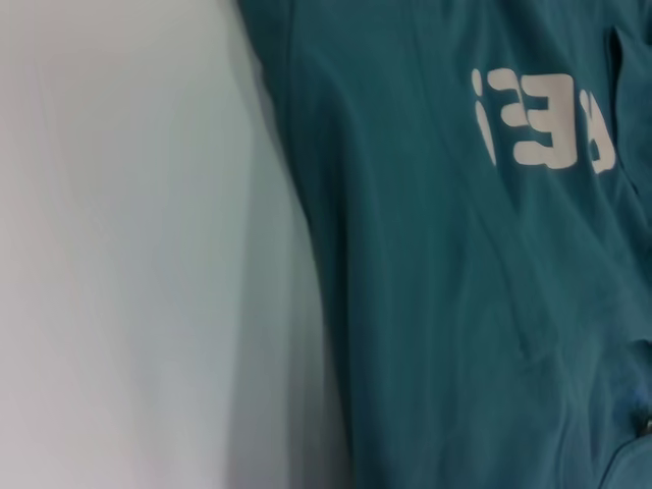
I want the one farther from the camera, pixel (325, 435) or the lettering at (561, 122). Return JSON. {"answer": "lettering at (561, 122)"}
Note to self: check how much farther pixel (636, 445) is from the camera than pixel (144, 265). Answer in inches. A rough figure will do. Return JSON. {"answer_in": 7}
Tell me the distance between the camera and pixel (327, 403). Answer in inches. A rough figure will do. Return JSON. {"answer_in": 8}
What's the difference between how far pixel (623, 459) is and how far pixel (422, 293) is from the camera (inches)? A rough figure will do. Return JSON. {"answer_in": 4}
Distance of pixel (199, 437) from the lens (inches)? A rough figure will do. Return JSON. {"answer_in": 7}
